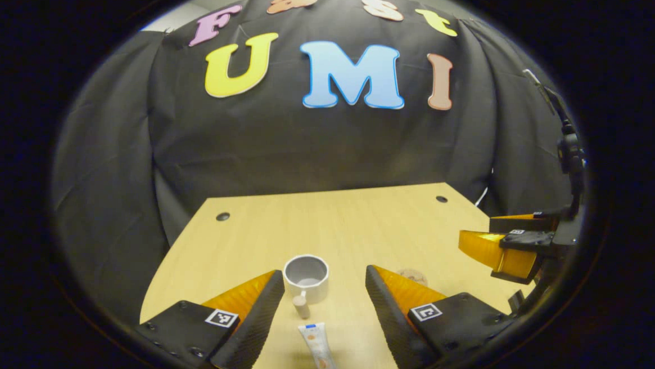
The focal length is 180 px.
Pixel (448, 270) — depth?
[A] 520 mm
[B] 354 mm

[B]

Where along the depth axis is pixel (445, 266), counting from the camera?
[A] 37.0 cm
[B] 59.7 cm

[A]

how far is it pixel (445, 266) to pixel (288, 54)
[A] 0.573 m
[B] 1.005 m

[B]

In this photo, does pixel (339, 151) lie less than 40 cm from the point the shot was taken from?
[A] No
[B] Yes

[A]

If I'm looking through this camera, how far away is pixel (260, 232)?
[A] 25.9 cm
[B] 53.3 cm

[B]

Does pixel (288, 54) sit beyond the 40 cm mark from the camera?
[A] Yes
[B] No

[A]

